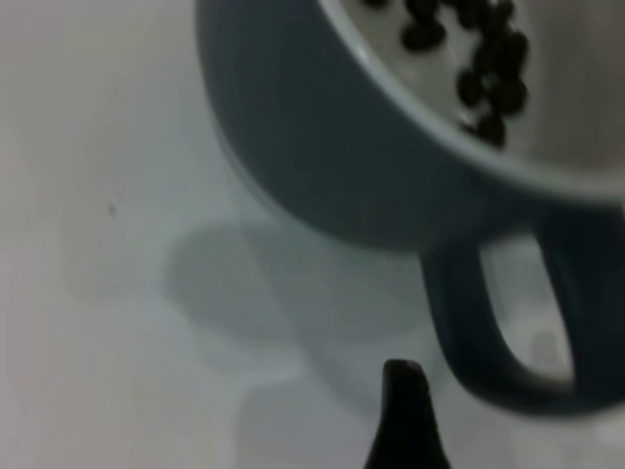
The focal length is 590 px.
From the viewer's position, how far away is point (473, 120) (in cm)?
17.1

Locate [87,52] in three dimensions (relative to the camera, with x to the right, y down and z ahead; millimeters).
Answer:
(-55, -47, 150)

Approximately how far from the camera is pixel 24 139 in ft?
0.483

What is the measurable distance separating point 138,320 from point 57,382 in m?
0.024

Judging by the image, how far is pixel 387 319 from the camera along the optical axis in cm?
16.6

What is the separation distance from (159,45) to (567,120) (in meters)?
0.116

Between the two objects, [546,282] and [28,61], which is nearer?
[28,61]

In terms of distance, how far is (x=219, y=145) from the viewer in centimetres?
15.7

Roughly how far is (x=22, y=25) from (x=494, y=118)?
0.127m

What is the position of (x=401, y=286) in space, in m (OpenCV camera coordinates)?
(0.027, 0.013, 0.167)

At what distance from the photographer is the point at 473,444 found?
0.560 ft

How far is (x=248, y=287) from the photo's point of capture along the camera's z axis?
15.8 centimetres

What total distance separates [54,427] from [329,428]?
0.231 ft

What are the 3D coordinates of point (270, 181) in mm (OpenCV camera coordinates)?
(-9, -15, 150)

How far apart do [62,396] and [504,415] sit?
0.395 feet

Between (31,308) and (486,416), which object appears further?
(486,416)

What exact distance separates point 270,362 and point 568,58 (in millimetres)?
124

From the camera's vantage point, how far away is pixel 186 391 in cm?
15.5

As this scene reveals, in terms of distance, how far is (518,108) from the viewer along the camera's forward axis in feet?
0.571

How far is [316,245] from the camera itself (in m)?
0.162
